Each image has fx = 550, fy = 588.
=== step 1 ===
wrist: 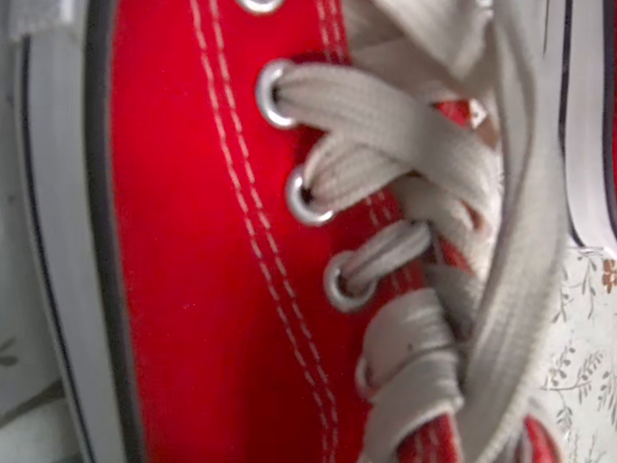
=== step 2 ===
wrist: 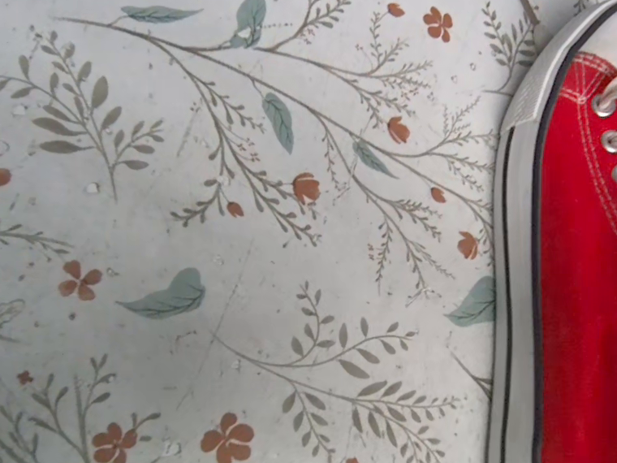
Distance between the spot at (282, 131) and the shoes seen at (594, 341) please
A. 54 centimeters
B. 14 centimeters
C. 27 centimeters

B.

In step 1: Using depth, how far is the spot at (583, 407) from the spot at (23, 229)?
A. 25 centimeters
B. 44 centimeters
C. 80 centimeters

A.

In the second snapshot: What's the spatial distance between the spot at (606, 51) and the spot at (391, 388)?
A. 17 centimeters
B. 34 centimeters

A.

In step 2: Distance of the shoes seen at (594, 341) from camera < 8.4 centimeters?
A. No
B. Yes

A.

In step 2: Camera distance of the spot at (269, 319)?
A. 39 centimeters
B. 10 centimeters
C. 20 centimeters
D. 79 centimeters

C.

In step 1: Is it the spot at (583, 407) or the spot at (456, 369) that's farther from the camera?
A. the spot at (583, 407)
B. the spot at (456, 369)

A.

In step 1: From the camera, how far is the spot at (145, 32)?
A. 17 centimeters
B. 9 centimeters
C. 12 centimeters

B.

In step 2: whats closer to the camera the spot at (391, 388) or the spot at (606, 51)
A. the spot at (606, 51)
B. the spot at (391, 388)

B.

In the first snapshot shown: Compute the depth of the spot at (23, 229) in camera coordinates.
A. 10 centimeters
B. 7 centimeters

A.

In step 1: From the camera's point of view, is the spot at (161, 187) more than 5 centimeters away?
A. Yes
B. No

A.

